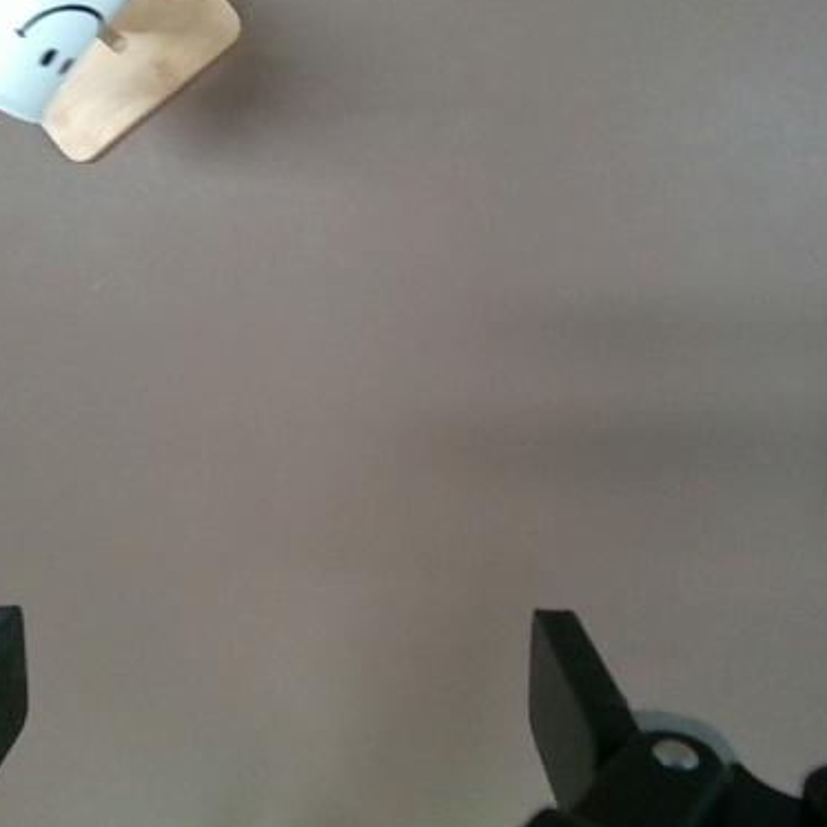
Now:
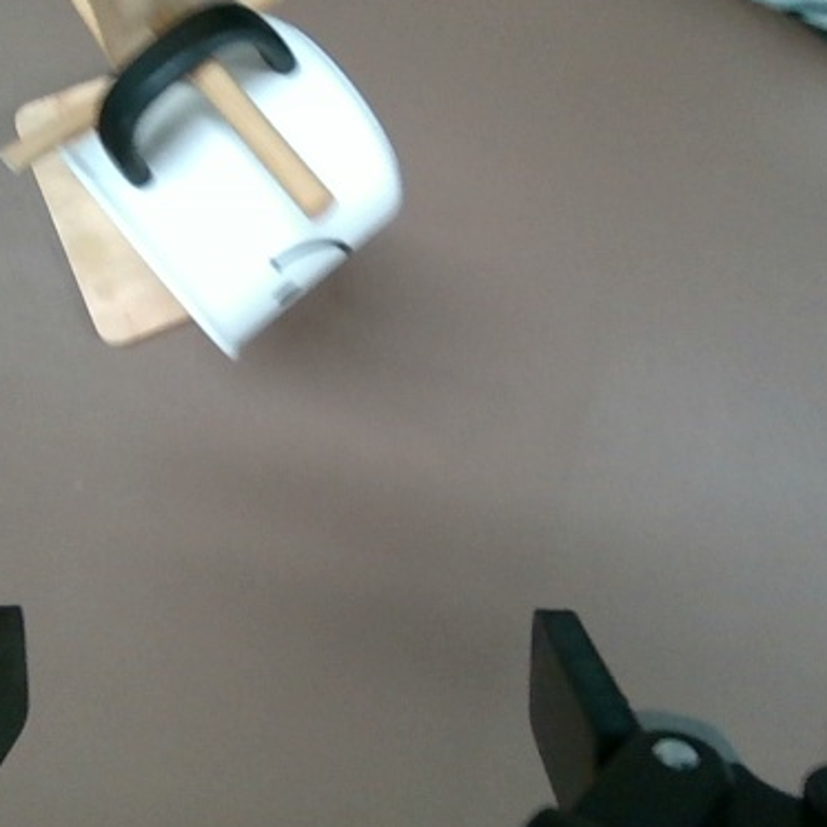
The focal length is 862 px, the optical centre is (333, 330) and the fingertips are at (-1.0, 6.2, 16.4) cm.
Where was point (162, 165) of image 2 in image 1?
out of view
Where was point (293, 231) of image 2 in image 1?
[32, 4]
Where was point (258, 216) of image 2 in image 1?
out of view
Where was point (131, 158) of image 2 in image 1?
out of view
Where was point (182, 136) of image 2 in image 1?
out of view
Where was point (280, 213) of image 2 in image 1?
out of view
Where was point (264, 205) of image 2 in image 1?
out of view
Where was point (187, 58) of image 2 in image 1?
out of view
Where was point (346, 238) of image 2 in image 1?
[87, 1]
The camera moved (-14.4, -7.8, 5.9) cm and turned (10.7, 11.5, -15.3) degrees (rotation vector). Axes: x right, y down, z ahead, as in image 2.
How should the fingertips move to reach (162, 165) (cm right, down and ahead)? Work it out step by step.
In image 1: out of view, so can't triangulate
Depth ≈ 27.0 cm
Right of the camera = (x - centre x) * depth / focal length = (162 - 333) * 27.0 / 862 = -5.4 cm
Down from the camera = (y - centre y) * depth / focal length = (165 - 330) * 27.0 / 862 = -5.2 cm
Offset = (right, down, depth) - fingertips = (-5.4, -5.2, 27.0) - (-1.0, 6.2, 16.4) = (-4.4, -11.4, 10.6) cm
Would the fingertips close on that exact spot? no
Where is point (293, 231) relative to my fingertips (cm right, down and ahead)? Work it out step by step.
In image 1: (32, 4)
Lens distortion: small
Without the rotation = (32, 4) rotated by (-10.7, -11.5, 15.3) degrees = (-70, 67)
Shift in x = -70 - 293 = -363 px
Pixels from centre = -70 - 333 = -403 px
Depth = (focal length * move right - pixels from centre * move ahead) / shift = (862 * (-14.4) - (-403) * 5.9) / (-363) = (-12412.8 - (-2377.7)) / (-363) = -10035.1 / (-363) = 27.6 cm
Right of the camera = (x - centre x) * depth / focal length = (293 - 333) * 27.6 / 862 = -1.3 cm
Down from the camera = (y - centre y) * depth / focal length = (231 - 330) * 27.6 / 862 = -3.2 cm
Offset = (right, down, depth) - fingertips = (-1.3, -3.2, 27.6) - (-1.0, 6.2, 16.4) = (-0.3, -9.4, 11.2) cm
Would the fingertips close on that exact spot? no
